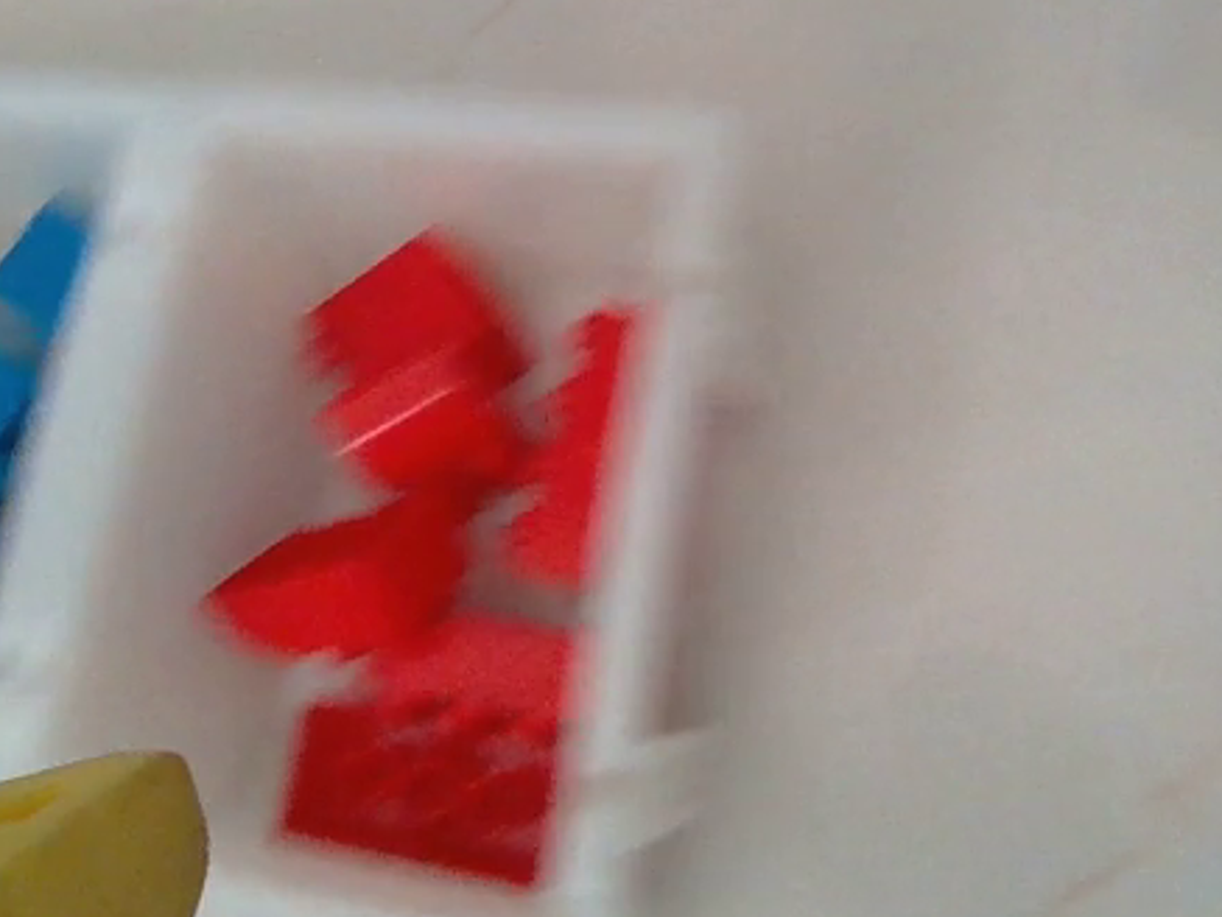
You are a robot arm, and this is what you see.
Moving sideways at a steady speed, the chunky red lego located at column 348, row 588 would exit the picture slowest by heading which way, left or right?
right

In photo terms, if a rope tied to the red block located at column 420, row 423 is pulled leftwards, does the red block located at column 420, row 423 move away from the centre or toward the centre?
away from the centre

